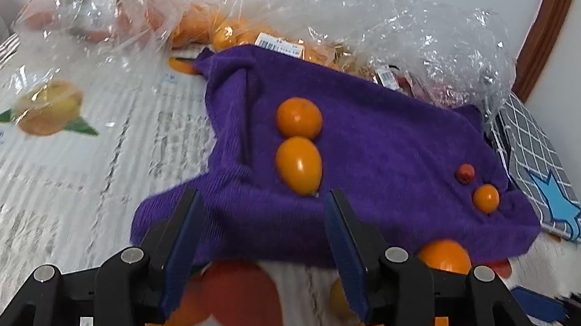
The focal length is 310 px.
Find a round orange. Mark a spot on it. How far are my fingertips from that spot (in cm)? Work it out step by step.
Where the fingertips would meet: pixel (263, 197), depth: about 13.1 cm
Round orange: pixel (298, 116), depth: about 25.0 cm
Ahead = object depth - fingertip depth = 25.0 - 13.1 = 11.9 cm
Right of the fingertips: about 2.8 cm
Down from the fingertips: about -3.5 cm
Total distance = sqrt(ahead^2 + right^2 + down^2) = sqrt(11.9^2 + 2.8^2 + (-3.5)^2) = 12.7 cm
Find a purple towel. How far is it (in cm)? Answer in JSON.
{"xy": [393, 150], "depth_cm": 30.0}
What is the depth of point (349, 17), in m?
0.409
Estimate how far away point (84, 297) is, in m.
0.060
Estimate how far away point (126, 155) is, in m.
0.194
